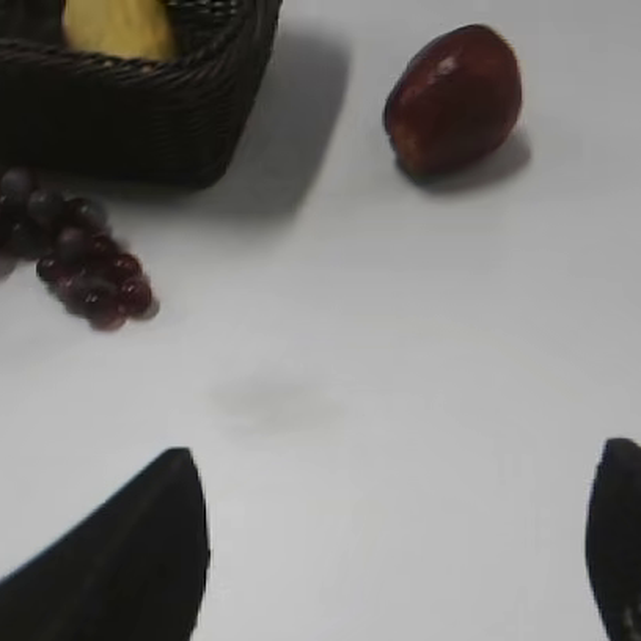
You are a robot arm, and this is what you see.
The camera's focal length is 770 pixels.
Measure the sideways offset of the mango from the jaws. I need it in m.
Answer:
0.155 m left
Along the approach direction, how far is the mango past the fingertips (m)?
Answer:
0.383 m
